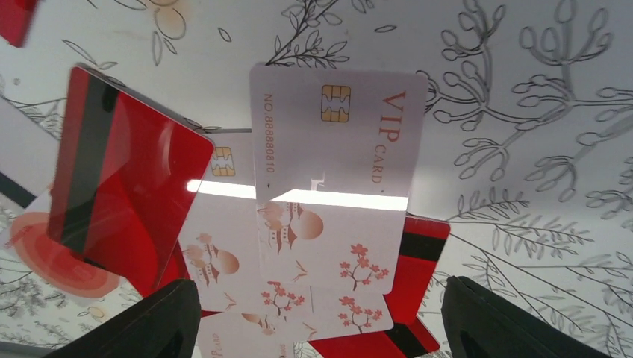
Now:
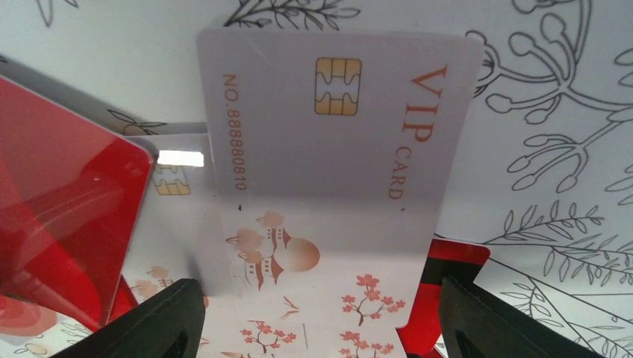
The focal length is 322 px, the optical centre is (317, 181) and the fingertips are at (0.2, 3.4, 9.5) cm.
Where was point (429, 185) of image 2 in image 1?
[400, 173]
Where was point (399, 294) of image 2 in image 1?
[384, 263]
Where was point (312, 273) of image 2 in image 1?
[317, 241]
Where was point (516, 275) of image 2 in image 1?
[472, 249]
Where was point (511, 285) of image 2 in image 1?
[470, 257]
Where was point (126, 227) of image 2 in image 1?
[188, 201]
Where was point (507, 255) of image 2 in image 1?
[464, 231]
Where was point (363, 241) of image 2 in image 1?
[354, 215]
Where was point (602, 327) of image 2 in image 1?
[546, 297]
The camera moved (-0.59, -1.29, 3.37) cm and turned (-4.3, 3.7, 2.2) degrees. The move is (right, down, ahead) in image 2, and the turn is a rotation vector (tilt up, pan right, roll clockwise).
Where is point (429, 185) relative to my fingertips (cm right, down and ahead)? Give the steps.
In image 1: (400, 173)
Lens distortion: small
With the camera's turn undone = (400, 173) rotated by (4.3, -3.7, -2.2) degrees = (378, 146)
Disparity in x = 378 − 429 = -51 px
Pixels from centre = 378 − 317 = 61 px
Depth = (focal length × move right − pixels from centre × move ahead) / disparity = (322 × (-0.59) − 61 × 3.37) / (-51) = (-189.98 − 205.57) / (-51) = -395.55 / (-51) = 7.8 cm
Right of the camera = (x − centre x) × depth / focal length = (429 − 317) × 7.8 / 322 = 2.7 cm
Down from the camera = (y − centre y) × depth / focal length = (185 − 181) × 7.8 / 322 = 0.1 cm
From the fingertips = (right, down, depth) − fingertips = (2.7, 0.1, 7.8) − (0.2, 3.4, 9.5) = (2.5, -3.3, -1.7) cm
Would closing now pinch that exact spot? no
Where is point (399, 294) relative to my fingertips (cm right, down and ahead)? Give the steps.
In image 1: (384, 263)
Lens distortion: small
With the camera's turn undone = (384, 263) rotated by (4.3, -3.7, -2.2) degrees = (364, 235)
Disparity in y = 235 − 294 = -59 px
Pixels from centre = 235 − 181 = 54 px
Depth = (focal length × move down − pixels from centre × move ahead) / disparity = (322 × (-1.29) − 54 × 3.37) / (-59) = (-415.38 − 181.98) / (-59) = -597.36 / (-59) = 10.1 cm
Right of the camera = (x − centre x) × depth / focal length = (399 − 317) × 10.1 / 322 = 2.6 cm
Down from the camera = (y − centre y) × depth / focal length = (294 − 181) × 10.1 / 322 = 3.5 cm
From the fingertips = (right, down, depth) − fingertips = (2.6, 3.5, 10.1) − (0.2, 3.4, 9.5) = (2.4, 0.1, 0.6) cm
Would closing now pinch that exact spot? maybe
